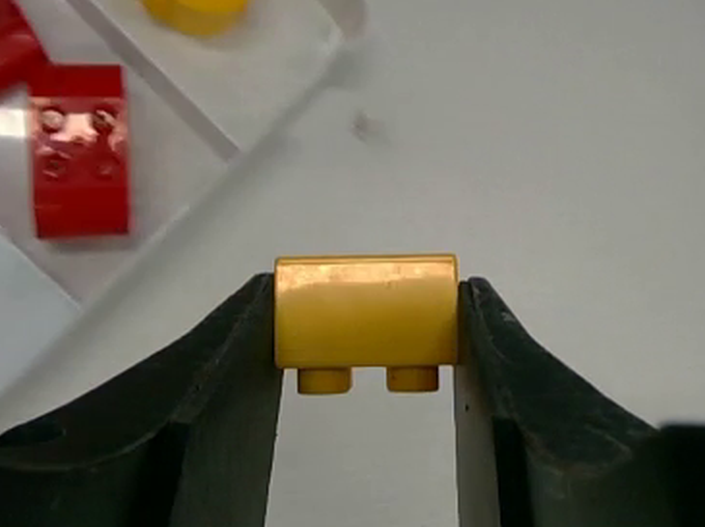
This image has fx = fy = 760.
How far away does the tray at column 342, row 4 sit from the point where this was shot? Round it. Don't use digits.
thirty-one centimetres

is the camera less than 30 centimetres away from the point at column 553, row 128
no

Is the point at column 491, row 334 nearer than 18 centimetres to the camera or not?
yes

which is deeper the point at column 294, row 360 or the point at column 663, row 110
the point at column 663, row 110

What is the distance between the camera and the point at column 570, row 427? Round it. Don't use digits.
eight centimetres

